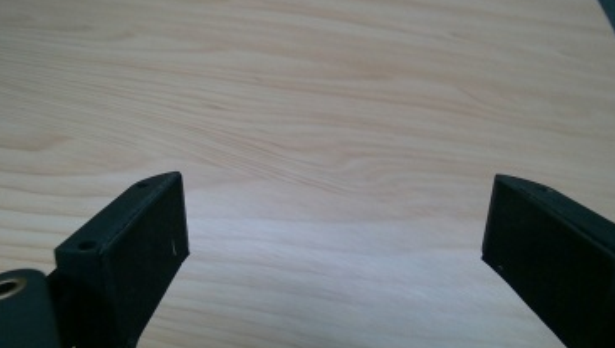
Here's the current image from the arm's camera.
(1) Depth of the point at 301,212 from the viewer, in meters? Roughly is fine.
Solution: 0.17 m
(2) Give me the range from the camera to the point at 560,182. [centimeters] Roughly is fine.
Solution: 19 cm
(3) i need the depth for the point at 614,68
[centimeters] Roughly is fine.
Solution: 25 cm
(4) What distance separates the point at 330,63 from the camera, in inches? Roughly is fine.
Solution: 9 in
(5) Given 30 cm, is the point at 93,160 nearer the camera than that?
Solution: yes
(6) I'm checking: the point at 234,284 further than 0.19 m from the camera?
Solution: no
